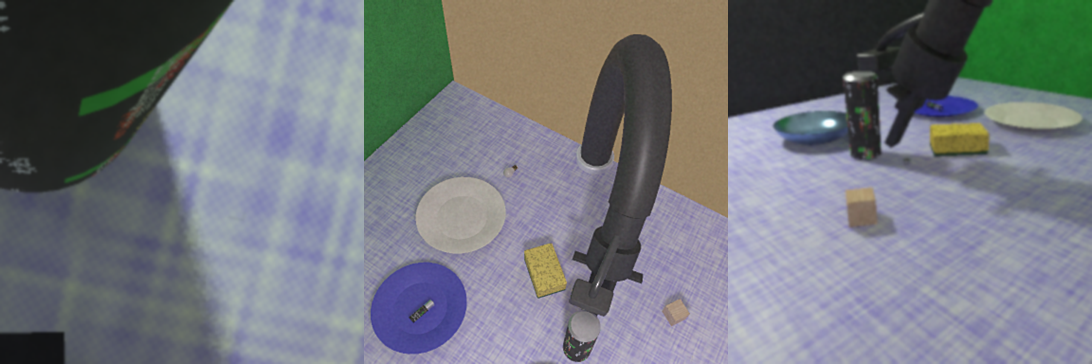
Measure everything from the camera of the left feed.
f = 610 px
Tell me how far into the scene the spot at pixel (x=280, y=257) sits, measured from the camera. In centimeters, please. 15.1 cm
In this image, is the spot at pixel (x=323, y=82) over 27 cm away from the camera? no
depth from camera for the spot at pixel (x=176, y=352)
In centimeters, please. 14.3 cm
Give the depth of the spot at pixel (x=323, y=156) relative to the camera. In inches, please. 6.1 in
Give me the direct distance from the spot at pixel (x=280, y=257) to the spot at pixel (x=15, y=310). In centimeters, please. 6.5 cm
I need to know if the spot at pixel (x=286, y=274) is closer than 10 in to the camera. yes
